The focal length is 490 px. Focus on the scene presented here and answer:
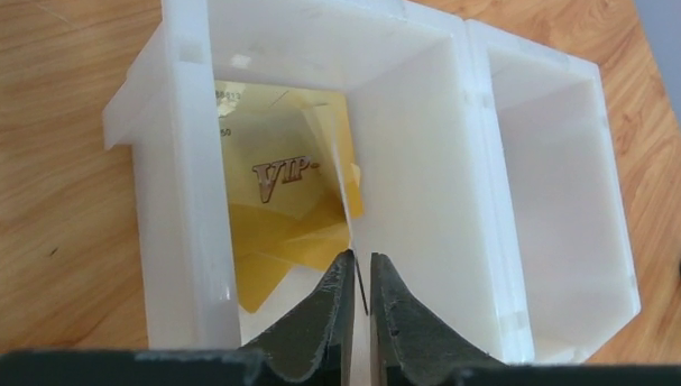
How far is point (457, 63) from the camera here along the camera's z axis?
189 mm

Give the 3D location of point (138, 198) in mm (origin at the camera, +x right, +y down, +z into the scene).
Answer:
(-74, 2, 183)

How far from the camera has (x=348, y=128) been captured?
0.235m

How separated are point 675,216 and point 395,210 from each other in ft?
1.527

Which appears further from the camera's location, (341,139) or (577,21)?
(577,21)

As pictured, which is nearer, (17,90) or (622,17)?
(17,90)

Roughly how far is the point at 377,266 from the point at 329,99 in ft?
0.395

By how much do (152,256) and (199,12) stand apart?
8.9 centimetres

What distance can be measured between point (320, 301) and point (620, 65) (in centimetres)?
51.7

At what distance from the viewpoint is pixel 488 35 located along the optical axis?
20.3cm

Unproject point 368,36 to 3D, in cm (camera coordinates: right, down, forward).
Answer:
(1.1, -5.9, 18.4)

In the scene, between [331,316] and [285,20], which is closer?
[331,316]

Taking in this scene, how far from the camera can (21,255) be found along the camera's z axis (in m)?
0.160

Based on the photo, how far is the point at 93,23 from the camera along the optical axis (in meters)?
0.187

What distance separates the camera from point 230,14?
155mm

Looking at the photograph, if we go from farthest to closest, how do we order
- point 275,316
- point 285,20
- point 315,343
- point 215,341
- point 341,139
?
point 341,139 > point 275,316 > point 285,20 > point 215,341 > point 315,343

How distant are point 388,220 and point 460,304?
5.2cm

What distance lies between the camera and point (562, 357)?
0.844ft

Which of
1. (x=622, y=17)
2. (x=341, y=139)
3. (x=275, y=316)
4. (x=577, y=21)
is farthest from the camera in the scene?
(x=622, y=17)

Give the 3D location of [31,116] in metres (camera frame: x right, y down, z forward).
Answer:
(-0.104, -0.026, 0.170)

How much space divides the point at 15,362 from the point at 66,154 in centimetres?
15.8

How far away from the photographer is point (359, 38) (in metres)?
0.185

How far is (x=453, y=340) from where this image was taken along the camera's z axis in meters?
0.081
